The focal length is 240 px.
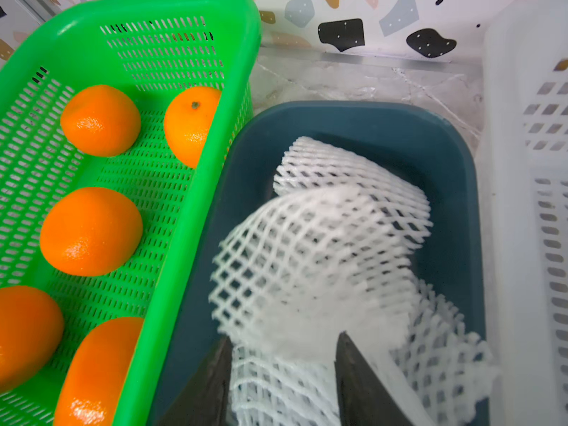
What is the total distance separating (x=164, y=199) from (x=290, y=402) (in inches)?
8.33

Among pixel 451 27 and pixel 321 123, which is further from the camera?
pixel 451 27

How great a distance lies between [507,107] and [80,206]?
288 mm

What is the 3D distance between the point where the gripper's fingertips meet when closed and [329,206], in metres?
0.08

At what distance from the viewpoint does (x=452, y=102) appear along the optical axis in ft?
0.77

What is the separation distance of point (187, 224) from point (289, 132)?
0.11 metres

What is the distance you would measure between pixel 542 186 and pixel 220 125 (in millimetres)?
246

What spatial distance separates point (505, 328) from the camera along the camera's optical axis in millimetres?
83

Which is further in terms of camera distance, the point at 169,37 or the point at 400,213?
the point at 169,37

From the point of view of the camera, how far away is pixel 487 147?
108 millimetres

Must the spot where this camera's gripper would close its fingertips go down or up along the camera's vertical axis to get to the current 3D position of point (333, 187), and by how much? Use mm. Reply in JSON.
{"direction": "up", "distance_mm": 64}

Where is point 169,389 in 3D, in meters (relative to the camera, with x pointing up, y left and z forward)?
(-0.093, 0.065, 0.135)

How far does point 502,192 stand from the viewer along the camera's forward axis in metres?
0.10

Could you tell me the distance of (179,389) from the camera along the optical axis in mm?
143

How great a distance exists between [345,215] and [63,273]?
293 millimetres

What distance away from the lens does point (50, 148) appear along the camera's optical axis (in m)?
0.26

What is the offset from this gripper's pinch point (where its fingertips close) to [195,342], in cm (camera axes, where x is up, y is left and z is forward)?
(-2.7, 5.7, 5.7)

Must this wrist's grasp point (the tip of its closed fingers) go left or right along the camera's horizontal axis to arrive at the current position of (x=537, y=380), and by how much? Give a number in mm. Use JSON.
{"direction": "right", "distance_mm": 80}

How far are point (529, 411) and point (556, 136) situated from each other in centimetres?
19.1

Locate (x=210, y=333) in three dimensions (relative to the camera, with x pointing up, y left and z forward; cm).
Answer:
(-7.9, 5.1, 16.7)

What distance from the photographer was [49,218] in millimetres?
199

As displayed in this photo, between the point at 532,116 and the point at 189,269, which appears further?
the point at 532,116

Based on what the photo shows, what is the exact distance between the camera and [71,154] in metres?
0.28

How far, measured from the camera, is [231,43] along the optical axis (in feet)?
0.75

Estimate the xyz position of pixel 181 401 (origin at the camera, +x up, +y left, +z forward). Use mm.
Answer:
(-47, 27, 64)

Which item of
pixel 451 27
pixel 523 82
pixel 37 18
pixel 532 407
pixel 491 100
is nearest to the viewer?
pixel 532 407

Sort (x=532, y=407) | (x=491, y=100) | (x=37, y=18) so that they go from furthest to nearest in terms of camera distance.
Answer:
(x=37, y=18), (x=491, y=100), (x=532, y=407)
